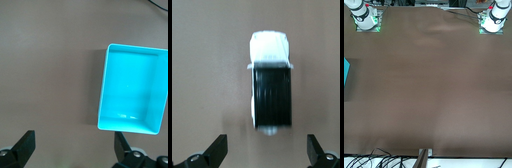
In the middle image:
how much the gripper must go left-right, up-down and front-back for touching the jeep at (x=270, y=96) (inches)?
0.2 in right, 2.1 in up, 1.0 in back

